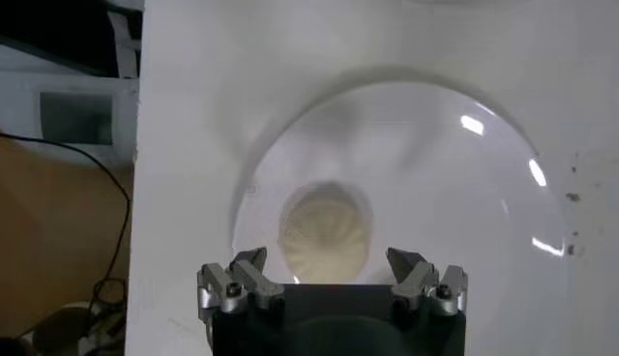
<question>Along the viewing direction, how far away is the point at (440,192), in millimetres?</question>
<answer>About 312 millimetres</answer>
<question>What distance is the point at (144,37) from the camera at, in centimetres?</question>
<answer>About 30.0 centimetres</answer>
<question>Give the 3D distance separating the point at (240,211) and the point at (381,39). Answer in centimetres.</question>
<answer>About 21.6 centimetres</answer>
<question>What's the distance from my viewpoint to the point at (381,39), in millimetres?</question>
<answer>About 314 millimetres</answer>
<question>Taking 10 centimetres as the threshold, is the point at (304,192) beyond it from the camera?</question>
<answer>Yes</answer>
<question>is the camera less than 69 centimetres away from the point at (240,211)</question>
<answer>Yes</answer>
